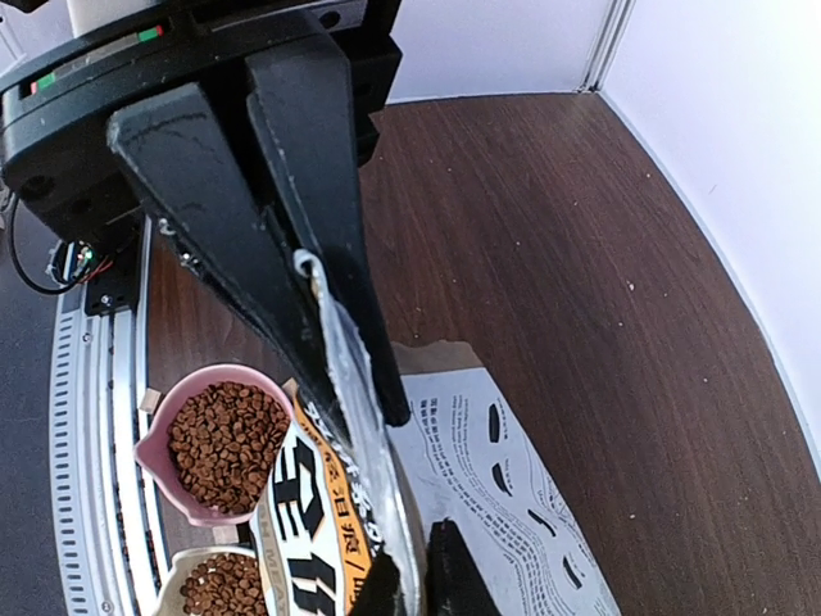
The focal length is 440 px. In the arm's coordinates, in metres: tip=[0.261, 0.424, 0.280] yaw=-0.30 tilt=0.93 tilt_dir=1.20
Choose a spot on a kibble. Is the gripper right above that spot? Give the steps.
Kibble: pixel (226, 435)
Going straight down, the gripper lands at: (423, 538)
Offset right in the image ≈ -0.130 m
Offset up in the image ≈ 0.065 m
Image right, in the arm's axes = (cos(yaw), sin(yaw)) = (cos(-0.30), sin(-0.30)) = (0.955, -0.296)
Image up, in the arm's axes = (-sin(yaw), cos(yaw)) = (0.296, 0.955)
Move = offset right * image right + offset up * image up = -0.130 * (0.955, -0.296) + 0.065 * (0.296, 0.955) = (-0.105, 0.101) m
Target = tip + move = (0.261, 0.424) + (-0.105, 0.101) = (0.156, 0.525) m
Distance to move = sqrt((-0.105)^2 + 0.101^2) = 0.146 m
Lined up (within 0.02 m)? 0.146 >= 0.02, so no
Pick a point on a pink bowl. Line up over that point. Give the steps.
Pink bowl: pixel (152, 454)
Going straight down, the gripper lands at: (423, 538)
Offset right in the image ≈ -0.191 m
Offset up in the image ≈ 0.041 m
Image right, in the arm's axes = (cos(yaw), sin(yaw)) = (cos(-0.30), sin(-0.30)) = (0.955, -0.296)
Image up, in the arm's axes = (-sin(yaw), cos(yaw)) = (0.296, 0.955)
Move = offset right * image right + offset up * image up = -0.191 * (0.955, -0.296) + 0.041 * (0.296, 0.955) = (-0.170, 0.096) m
Target = tip + move = (0.261, 0.424) + (-0.170, 0.096) = (0.091, 0.520) m
Distance to move = sqrt((-0.170)^2 + 0.096^2) = 0.195 m
Lined up before moving (within 0.02 m)? 0.195 >= 0.02, so no
